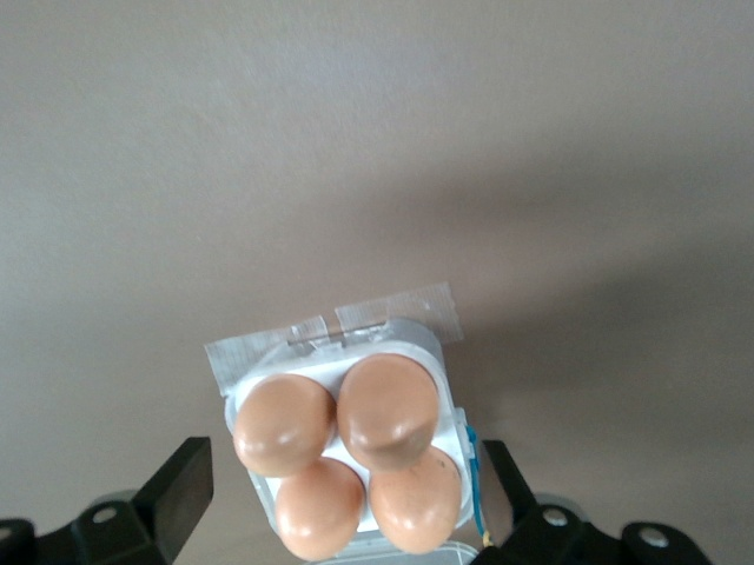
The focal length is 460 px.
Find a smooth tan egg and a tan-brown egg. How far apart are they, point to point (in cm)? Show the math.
Smooth tan egg: at (286, 417), depth ≈ 18.7 cm
Tan-brown egg: at (415, 500), depth ≈ 18.2 cm
Difference across the image ≈ 6.1 cm
Depth difference = 18.7 - 18.2 = 0.5 cm
Total distance = √(difference across the image² + depth difference²) = √(6.1² + 0.5²) = 6.1 cm
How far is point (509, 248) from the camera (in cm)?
21.1
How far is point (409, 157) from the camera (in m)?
0.204
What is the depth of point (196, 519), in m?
0.137
